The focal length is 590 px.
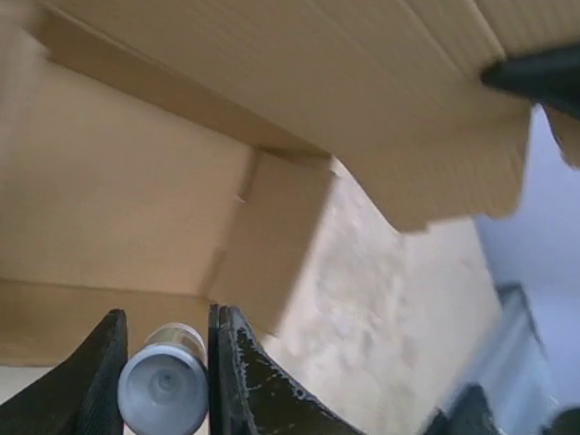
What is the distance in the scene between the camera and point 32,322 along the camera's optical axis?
0.689 feet

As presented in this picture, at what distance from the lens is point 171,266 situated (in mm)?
306

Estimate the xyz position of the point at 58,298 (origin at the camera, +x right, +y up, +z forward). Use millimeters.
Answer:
(-98, -34, 239)

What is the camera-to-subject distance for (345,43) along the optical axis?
0.189 m

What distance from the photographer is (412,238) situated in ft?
1.821

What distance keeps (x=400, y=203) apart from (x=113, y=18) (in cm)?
17.5

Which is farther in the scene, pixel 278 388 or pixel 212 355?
pixel 212 355

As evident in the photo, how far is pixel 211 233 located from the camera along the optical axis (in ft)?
1.055

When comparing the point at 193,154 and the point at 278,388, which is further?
the point at 193,154

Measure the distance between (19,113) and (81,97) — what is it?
88 millimetres

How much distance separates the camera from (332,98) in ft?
0.750

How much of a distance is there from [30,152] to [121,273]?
83 mm

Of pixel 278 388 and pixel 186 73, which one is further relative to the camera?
pixel 186 73

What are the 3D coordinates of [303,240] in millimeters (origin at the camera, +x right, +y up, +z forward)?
(6, -11, 304)

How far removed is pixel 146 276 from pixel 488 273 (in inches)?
19.13

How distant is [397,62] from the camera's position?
20.4 centimetres

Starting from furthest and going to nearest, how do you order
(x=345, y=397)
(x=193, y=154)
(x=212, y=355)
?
(x=345, y=397)
(x=193, y=154)
(x=212, y=355)

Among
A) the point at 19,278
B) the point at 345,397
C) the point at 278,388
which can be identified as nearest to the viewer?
the point at 278,388

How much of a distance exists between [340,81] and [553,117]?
0.306 ft

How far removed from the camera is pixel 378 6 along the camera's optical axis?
0.171 meters

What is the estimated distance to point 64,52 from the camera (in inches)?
7.92

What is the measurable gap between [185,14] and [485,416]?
20.47 inches

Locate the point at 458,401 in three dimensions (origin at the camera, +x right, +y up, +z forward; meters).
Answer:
(0.149, -0.166, 0.558)
